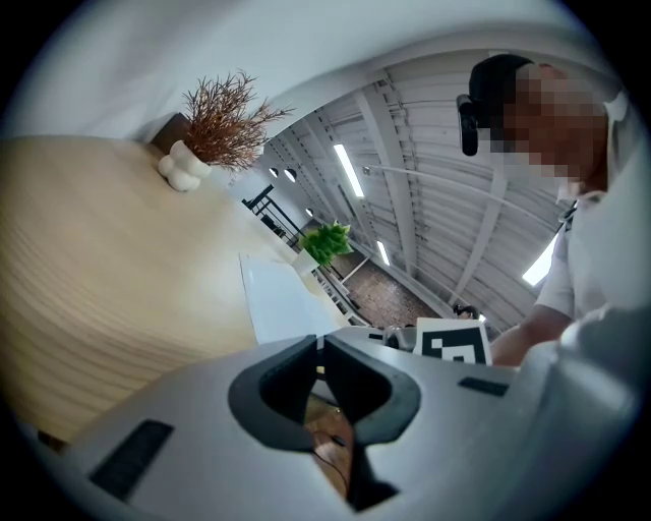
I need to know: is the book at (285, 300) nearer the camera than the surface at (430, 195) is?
yes

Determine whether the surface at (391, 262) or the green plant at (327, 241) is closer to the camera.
Looks like the green plant at (327, 241).

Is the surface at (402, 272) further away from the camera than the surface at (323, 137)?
yes

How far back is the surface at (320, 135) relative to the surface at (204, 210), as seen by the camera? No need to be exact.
274cm behind.

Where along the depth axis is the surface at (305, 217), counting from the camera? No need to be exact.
516cm, roughly.

